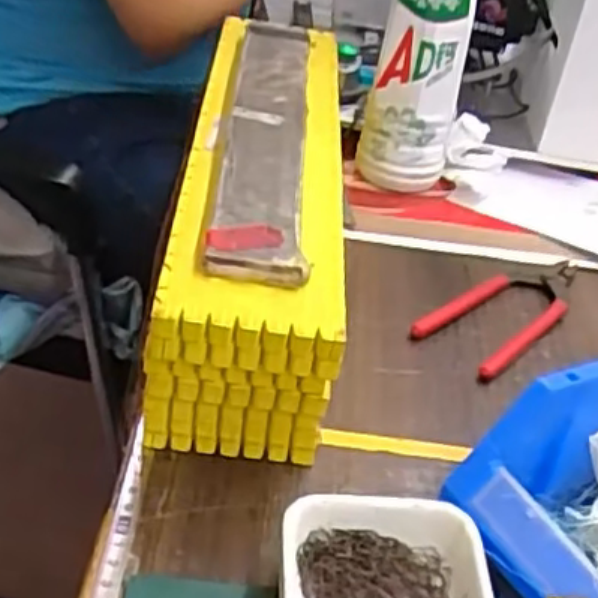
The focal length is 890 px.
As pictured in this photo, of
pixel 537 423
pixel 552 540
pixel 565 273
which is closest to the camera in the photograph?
pixel 552 540

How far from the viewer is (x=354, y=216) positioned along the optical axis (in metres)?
0.60

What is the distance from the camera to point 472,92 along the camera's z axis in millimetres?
772

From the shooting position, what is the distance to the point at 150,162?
835 mm

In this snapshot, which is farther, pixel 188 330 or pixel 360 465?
pixel 360 465

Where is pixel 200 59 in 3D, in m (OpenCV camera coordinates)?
(-0.089, -0.218, 0.820)

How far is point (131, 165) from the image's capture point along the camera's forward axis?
83.0 cm

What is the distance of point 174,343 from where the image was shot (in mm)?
375

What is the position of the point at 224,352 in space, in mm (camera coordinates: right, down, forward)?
(-32, 23, 379)

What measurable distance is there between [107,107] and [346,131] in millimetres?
274

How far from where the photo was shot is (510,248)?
2.019 feet

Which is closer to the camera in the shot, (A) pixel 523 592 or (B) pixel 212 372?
(A) pixel 523 592

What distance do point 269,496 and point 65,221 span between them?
1.410 feet

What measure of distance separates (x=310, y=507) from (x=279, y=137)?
208mm

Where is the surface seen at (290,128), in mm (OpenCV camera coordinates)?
(-5, -93, 488)

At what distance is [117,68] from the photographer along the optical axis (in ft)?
2.75

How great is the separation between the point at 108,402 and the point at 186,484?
1.422 feet

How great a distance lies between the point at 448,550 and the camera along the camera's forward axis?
0.37 metres

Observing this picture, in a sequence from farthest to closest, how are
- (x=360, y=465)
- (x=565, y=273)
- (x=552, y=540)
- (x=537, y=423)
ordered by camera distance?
(x=565, y=273) → (x=360, y=465) → (x=537, y=423) → (x=552, y=540)

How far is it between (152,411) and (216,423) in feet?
0.10

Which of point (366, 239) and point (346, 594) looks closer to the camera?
point (346, 594)

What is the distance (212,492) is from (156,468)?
30 millimetres

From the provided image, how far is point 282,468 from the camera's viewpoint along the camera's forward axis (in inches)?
16.62
